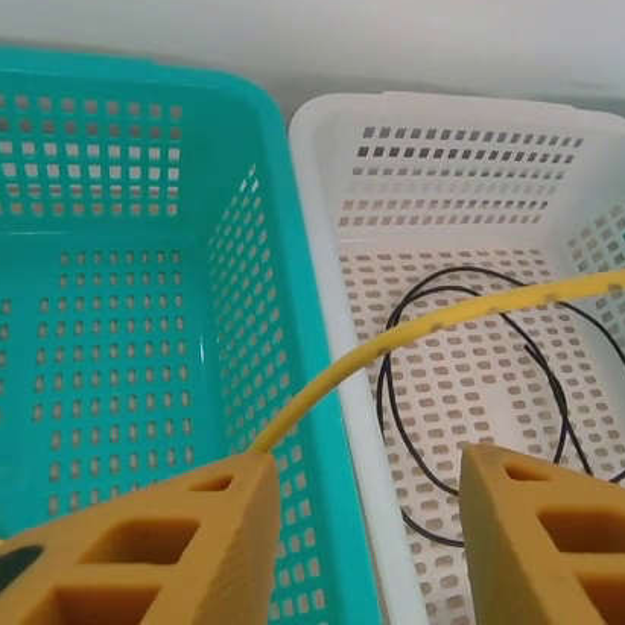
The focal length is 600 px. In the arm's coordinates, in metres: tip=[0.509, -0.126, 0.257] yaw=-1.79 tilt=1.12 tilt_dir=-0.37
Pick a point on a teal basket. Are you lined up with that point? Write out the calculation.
Teal basket: pixel (99, 312)
Going straight down, the gripper lands at: (212, 613)
Offset right in the image ≈ -0.085 m
Offset up in the image ≈ 0.142 m
Image right, in the arm's axes = (cos(yaw), sin(yaw)) = (cos(-1.79), sin(-1.79)) = (-0.217, -0.976)
Image up, in the arm's axes = (-sin(yaw), cos(yaw)) = (0.976, -0.217)
Move = offset right × image right + offset up × image up = -0.085 × (-0.217, -0.976) + 0.142 × (0.976, -0.217) = (0.157, 0.052) m
Goal = tip + move = (0.509, -0.126) + (0.157, 0.052) = (0.666, -0.074) m
Distance to move = √(0.157² + 0.052²) = 0.165 m
Lined up (within 0.02 m)? 0.165 ≥ 0.02, so no
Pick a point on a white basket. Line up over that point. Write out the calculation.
White basket: pixel (420, 184)
Going straight down, the gripper lands at: (212, 613)
Offset right in the image ≈ 0.093 m
Offset up in the image ≈ 0.244 m
Image right, in the arm's axes = (cos(yaw), sin(yaw)) = (cos(-1.79), sin(-1.79)) = (-0.217, -0.976)
Image up, in the arm's axes = (-sin(yaw), cos(yaw)) = (0.976, -0.217)
Move = offset right × image right + offset up × image up = 0.093 × (-0.217, -0.976) + 0.244 × (0.976, -0.217) = (0.218, -0.144) m
Goal = tip + move = (0.509, -0.126) + (0.218, -0.144) = (0.727, -0.270) m
Distance to move = √(0.218² + (-0.144)²) = 0.261 m
Already lined up (within 0.02 m)? 0.261 ≥ 0.02, so no
